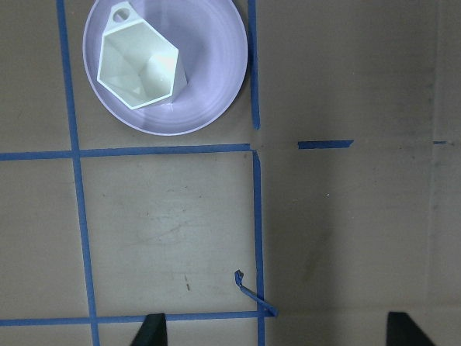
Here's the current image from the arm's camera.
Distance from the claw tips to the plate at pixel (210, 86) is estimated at thirty-six centimetres.
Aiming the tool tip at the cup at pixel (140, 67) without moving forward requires fifteen centimetres left and eighteen centimetres up.
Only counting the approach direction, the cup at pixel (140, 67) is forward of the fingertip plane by thirty-one centimetres.
